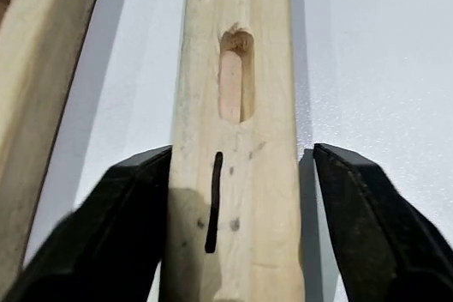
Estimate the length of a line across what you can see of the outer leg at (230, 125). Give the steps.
Physical size: about 4.1 cm
Endpoints: (173, 125), (295, 125)
Size in the image = 295 - 173 = 122 px
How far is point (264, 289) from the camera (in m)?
0.070
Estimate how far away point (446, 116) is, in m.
0.113
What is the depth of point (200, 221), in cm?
7.5
